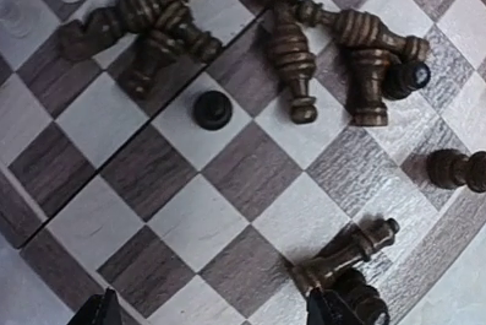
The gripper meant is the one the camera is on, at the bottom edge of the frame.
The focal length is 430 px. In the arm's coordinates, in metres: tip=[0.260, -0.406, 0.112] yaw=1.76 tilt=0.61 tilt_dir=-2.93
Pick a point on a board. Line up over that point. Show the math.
Board: pixel (127, 199)
Spot straight below the gripper: (215, 251)
Error right in the picture: about -0.035 m
Error up in the picture: about 0.023 m
Picture right, in the arm's axes = (cos(yaw), sin(yaw)) = (cos(1.76), sin(1.76)) = (-0.188, 0.982)
Picture up, in the arm's axes = (-sin(yaw), cos(yaw)) = (-0.982, -0.188)
Move = error right * picture right + error up * picture up = -0.035 * (-0.188, 0.982) + 0.023 * (-0.982, -0.188) = (-0.016, -0.039) m
New position = tip + move = (0.260, -0.406) + (-0.016, -0.039) = (0.244, -0.445) m
Length of the move = sqrt((-0.016)^2 + (-0.039)^2) = 0.042 m
Lined up before moving (within 0.02 m)? 0.042 >= 0.02, so no
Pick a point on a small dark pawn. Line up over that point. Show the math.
Small dark pawn: pixel (405, 79)
Spot straight below the gripper: (215, 251)
Error right in the picture: about 0.076 m
Error up in the picture: about 0.065 m
Picture right, in the arm's axes = (cos(yaw), sin(yaw)) = (cos(1.76), sin(1.76)) = (-0.188, 0.982)
Picture up, in the arm's axes = (-sin(yaw), cos(yaw)) = (-0.982, -0.188)
Move = error right * picture right + error up * picture up = 0.076 * (-0.188, 0.982) + 0.065 * (-0.982, -0.188) = (-0.078, 0.062) m
New position = tip + move = (0.260, -0.406) + (-0.078, 0.062) = (0.182, -0.344) m
Length of the move = sqrt((-0.078)^2 + 0.062^2) = 0.100 m
Lined up before moving (within 0.02 m)? 0.100 >= 0.02, so no
